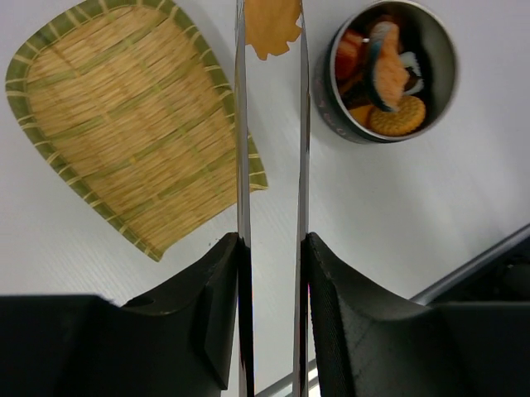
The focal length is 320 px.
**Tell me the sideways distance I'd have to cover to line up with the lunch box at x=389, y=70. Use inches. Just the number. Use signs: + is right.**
3.9

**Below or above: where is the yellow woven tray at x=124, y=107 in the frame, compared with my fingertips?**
above

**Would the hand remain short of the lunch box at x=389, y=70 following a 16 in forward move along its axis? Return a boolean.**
false

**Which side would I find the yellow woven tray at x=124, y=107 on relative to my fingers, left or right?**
left

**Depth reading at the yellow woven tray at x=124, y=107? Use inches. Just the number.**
11.8

